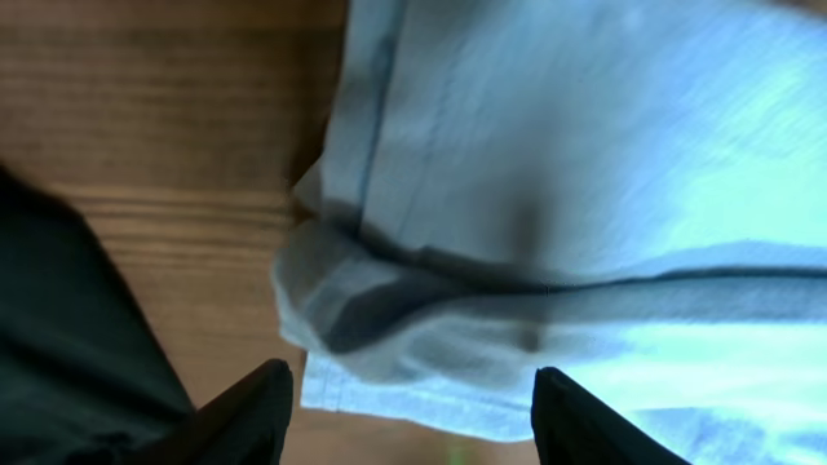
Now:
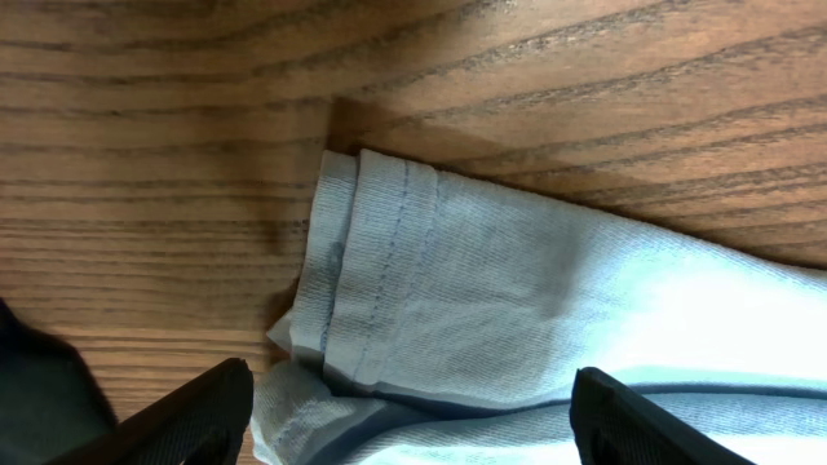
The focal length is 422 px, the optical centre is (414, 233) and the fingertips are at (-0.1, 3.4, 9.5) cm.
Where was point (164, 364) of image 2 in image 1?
[178, 235]
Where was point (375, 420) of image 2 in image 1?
[419, 290]
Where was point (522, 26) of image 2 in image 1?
out of view
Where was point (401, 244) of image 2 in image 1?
[473, 34]
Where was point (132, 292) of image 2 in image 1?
[134, 139]
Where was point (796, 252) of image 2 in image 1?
out of view
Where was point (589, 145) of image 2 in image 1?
out of view
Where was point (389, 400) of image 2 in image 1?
[434, 271]
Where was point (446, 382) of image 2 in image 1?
[507, 249]
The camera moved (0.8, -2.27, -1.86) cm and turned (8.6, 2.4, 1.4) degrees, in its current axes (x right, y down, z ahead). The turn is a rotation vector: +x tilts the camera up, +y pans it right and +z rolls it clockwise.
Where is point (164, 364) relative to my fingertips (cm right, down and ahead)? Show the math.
In image 1: (178, 235)
Lens distortion: small
Without the rotation = (178, 235) rotated by (-8.6, -2.4, -1.4) degrees = (152, 306)
Shift in y = 306 - 364 = -58 px
Pixels from centre = 306 - 233 = 73 px
Depth = (focal length * move down - pixels from centre * move ahead) / shift = (422 * (-2.27) - 73 * (-1.86)) / (-58) = (-957.94 - (-135.78)) / (-58) = -822.16 / (-58) = 14.2 cm
Right of the camera = (x - centre x) * depth / focal length = (164 - 414) * 14.2 / 422 = -8.4 cm
Down from the camera = (y - centre y) * depth / focal length = (364 - 233) * 14.2 / 422 = 4.4 cm
Offset = (right, down, depth) - fingertips = (-8.4, 4.4, 14.2) - (-0.1, 3.4, 9.5) = (-8.3, 1.0, 4.7) cm
Would closing now pinch that exact spot? no
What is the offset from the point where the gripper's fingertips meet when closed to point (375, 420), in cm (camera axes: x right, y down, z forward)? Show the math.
In image 1: (419, 290)
Lens distortion: small
Without the rotation = (419, 290) rotated by (-8.6, -2.4, -1.4) degrees = (403, 356)
Shift in y = 356 - 420 = -64 px
Pixels from centre = 356 - 233 = 123 px
Depth = (focal length * move down - pixels from centre * move ahead) / shift = (422 * (-2.27) - 123 * (-1.86)) / (-64) = (-957.94 - (-228.78)) / (-64) = -729.16 / (-64) = 11.4 cm
Right of the camera = (x - centre x) * depth / focal length = (375 - 414) * 11.4 / 422 = -1.1 cm
Down from the camera = (y - centre y) * depth / focal length = (420 - 233) * 11.4 / 422 = 5.1 cm
Offset = (right, down, depth) - fingertips = (-1.1, 5.1, 11.4) - (-0.1, 3.4, 9.5) = (-1.0, 1.7, 1.9) cm
Would closing now pinch that exact spot? no
